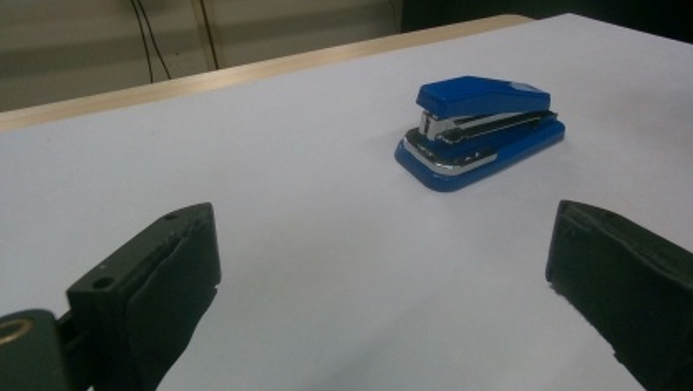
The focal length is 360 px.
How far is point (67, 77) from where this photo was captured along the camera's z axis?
1.102 meters

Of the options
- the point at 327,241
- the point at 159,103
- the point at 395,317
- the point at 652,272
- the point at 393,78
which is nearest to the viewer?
the point at 652,272

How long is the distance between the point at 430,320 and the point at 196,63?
1.428 meters

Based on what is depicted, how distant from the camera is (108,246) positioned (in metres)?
0.199

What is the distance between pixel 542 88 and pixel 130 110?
1.269 feet

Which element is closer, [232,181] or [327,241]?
[327,241]

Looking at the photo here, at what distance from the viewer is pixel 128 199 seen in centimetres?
22.8

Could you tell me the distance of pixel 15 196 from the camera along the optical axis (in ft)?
0.753

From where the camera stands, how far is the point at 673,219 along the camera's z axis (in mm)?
216

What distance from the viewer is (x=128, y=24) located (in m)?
1.120

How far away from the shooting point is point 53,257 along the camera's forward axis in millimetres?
193

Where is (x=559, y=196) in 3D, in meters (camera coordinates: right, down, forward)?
(0.138, 0.001, 0.232)

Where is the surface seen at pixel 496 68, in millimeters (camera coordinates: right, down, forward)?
(163, -138, 388)

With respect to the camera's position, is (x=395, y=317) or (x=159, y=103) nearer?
(x=395, y=317)

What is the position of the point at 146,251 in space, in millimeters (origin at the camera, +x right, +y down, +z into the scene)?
(-38, 11, 69)

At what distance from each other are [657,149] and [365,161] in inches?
8.82

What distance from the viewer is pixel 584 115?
312 mm

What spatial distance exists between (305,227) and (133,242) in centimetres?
14.0

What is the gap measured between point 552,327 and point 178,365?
166mm

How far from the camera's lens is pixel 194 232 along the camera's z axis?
81mm

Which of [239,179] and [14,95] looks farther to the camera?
[14,95]

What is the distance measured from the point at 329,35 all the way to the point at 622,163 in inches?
59.01

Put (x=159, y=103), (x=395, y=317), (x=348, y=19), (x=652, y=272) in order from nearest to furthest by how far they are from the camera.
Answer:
(x=652, y=272), (x=395, y=317), (x=159, y=103), (x=348, y=19)
